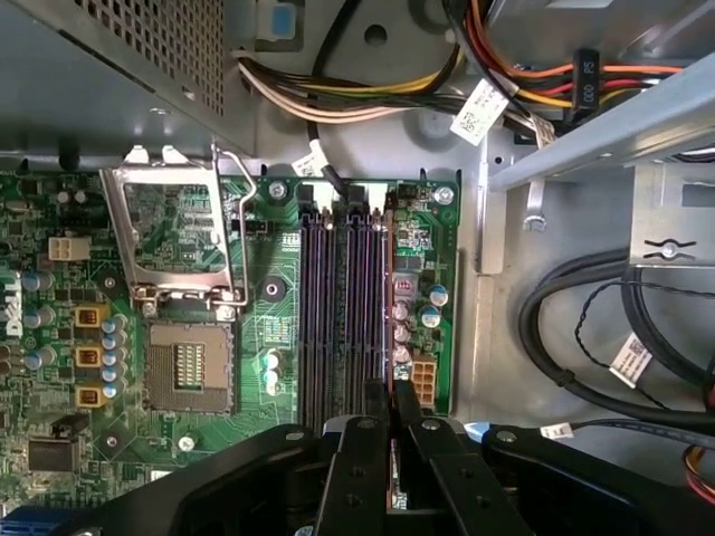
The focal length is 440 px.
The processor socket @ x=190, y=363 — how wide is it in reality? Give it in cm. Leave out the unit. 4.0
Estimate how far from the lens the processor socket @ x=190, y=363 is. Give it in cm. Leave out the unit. 19.9
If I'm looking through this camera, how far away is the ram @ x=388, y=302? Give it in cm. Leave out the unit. 18.8
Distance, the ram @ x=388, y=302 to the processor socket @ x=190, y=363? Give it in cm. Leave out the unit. 9.4
